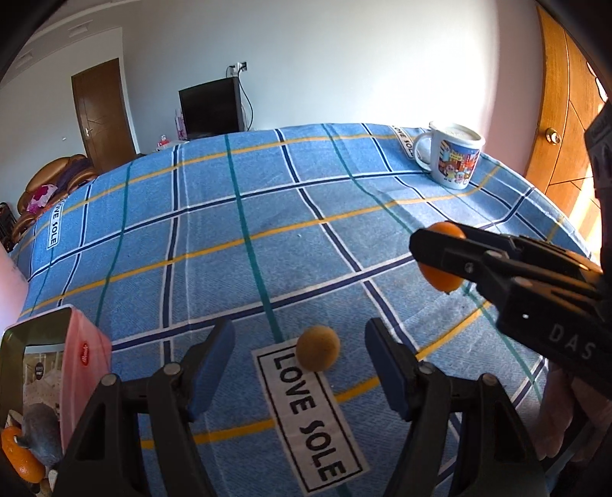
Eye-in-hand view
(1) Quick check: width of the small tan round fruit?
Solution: approx. 25 mm
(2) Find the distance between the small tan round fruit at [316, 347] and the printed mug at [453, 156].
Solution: approx. 339 mm
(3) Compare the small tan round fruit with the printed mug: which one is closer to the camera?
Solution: the small tan round fruit
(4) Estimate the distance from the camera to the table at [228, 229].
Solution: approx. 229 mm
